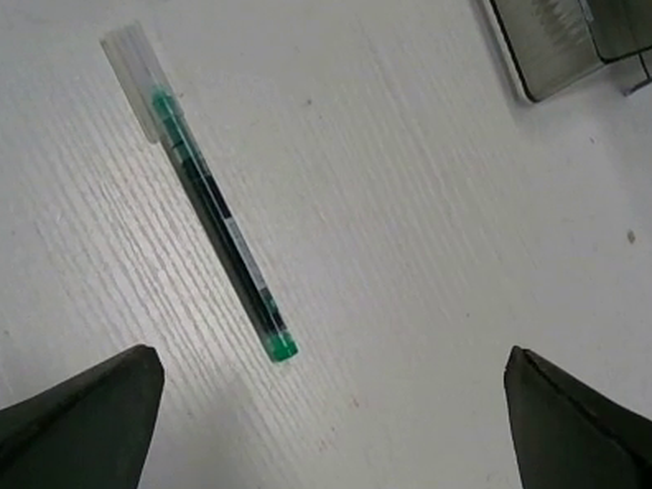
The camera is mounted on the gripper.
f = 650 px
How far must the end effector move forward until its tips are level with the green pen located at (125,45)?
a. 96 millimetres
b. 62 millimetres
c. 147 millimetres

c. 147 millimetres

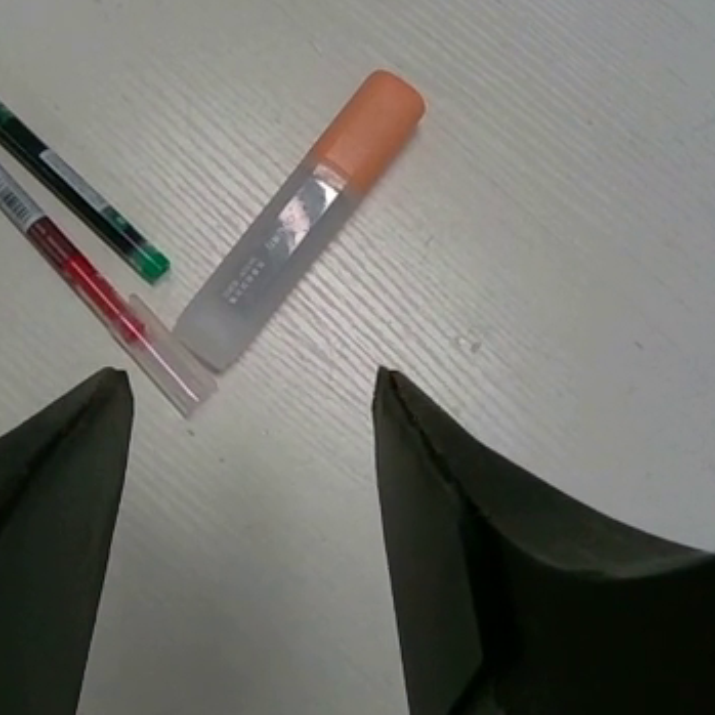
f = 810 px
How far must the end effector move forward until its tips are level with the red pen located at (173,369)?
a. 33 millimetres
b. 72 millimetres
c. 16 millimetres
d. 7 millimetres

b. 72 millimetres

